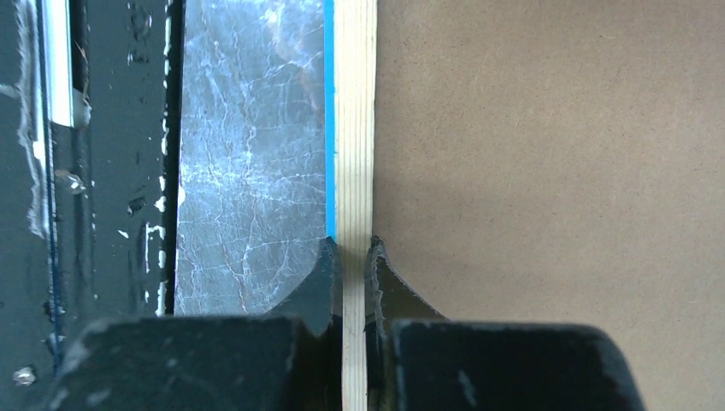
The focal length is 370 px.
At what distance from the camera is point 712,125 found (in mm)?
193

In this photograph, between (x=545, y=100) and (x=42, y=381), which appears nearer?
(x=545, y=100)

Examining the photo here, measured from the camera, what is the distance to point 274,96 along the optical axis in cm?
20.0

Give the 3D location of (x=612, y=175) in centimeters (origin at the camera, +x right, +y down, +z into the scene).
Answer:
(13.0, -1.6, 18.9)

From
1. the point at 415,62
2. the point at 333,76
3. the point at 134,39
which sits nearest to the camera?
the point at 333,76

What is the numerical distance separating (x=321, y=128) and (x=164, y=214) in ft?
0.34

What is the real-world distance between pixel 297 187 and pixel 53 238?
5.55 inches

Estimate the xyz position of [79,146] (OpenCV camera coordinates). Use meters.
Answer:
(-0.152, -0.032, 0.198)

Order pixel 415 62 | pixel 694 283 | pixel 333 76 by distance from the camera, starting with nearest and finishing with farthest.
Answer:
pixel 333 76 → pixel 415 62 → pixel 694 283

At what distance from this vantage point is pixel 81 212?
0.678 feet

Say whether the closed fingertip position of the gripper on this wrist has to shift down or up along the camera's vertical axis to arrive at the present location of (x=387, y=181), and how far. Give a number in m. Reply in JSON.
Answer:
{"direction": "up", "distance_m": 0.028}

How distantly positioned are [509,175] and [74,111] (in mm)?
226

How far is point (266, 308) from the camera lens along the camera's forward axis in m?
0.23

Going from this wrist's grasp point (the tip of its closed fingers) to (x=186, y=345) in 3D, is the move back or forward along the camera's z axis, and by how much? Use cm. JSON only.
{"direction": "back", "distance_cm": 11.7}

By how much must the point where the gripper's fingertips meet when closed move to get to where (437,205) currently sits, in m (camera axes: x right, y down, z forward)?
(0.037, -0.018, 0.024)

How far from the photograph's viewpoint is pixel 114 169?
0.20 metres

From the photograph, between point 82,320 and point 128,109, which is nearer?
point 128,109

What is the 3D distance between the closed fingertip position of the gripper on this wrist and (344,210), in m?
0.02

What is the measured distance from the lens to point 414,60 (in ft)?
0.52

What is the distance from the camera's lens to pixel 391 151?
6.45 inches

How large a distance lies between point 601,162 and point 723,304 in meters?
0.12

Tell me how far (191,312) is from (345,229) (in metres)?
0.14

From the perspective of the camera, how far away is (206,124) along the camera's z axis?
7.90 inches

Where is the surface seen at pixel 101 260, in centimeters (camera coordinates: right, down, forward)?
(-15.2, 3.2, 21.5)

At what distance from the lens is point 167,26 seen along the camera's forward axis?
187 mm

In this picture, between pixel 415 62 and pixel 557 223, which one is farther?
pixel 557 223

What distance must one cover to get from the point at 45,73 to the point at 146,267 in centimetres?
11.4
